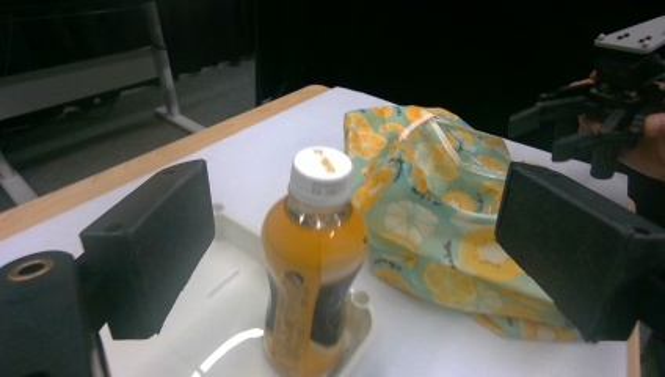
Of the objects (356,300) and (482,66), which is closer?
(356,300)

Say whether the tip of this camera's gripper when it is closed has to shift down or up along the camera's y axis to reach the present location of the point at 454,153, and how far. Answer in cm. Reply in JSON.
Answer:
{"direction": "up", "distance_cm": 3.7}

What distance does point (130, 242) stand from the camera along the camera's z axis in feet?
0.208

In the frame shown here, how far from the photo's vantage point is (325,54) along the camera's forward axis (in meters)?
1.564

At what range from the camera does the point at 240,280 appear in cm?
30.7

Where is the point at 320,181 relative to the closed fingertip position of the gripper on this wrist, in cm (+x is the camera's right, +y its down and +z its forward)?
(-1.1, 0.1, 5.9)

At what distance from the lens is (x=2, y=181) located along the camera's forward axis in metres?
1.326

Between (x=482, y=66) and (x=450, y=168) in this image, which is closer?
(x=450, y=168)

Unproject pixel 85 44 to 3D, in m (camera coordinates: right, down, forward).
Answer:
(-1.268, -0.739, 1.732)

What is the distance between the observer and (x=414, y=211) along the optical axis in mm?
258

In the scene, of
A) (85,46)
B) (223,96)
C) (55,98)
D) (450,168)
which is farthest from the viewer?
(223,96)

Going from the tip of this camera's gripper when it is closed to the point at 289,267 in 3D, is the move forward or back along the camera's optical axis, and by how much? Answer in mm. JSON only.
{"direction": "forward", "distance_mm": 68}

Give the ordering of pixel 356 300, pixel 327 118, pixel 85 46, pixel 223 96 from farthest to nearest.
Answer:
pixel 223 96 > pixel 85 46 > pixel 327 118 > pixel 356 300

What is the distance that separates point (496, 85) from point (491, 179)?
0.832 metres

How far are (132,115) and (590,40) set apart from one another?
80.75 inches

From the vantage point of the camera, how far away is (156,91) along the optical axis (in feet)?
7.082

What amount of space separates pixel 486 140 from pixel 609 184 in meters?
0.207

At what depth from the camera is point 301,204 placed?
0.174 m

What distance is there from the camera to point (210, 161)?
0.455m

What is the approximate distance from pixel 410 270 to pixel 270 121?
36.9 centimetres

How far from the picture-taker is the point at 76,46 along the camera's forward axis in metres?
1.706

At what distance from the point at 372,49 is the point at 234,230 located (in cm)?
125.6

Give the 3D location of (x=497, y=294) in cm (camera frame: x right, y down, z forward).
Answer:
(12.8, 8.2, 26.2)

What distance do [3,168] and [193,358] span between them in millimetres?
1616

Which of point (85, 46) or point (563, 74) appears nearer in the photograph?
point (563, 74)

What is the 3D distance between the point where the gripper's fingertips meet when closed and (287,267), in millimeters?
87

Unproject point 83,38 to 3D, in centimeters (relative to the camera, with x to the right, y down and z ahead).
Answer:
(-126.4, -76.3, 171.4)
